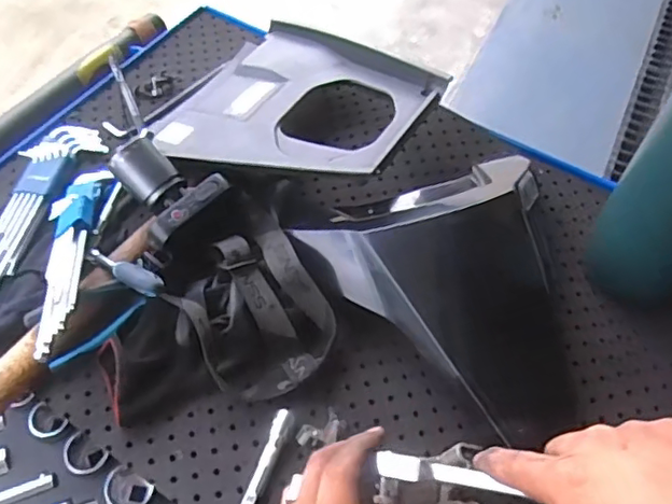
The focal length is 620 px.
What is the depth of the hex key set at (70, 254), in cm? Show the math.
Edge pixels: (107, 169), (34, 357)
Actual span ≈ 17.4 cm
Span in the image = √((107 - 34)² + (357 - 169)²) = 202 px
Distance = focal length × actual span / span in the image = 620 × 17.4 / 202 = 53.4 cm
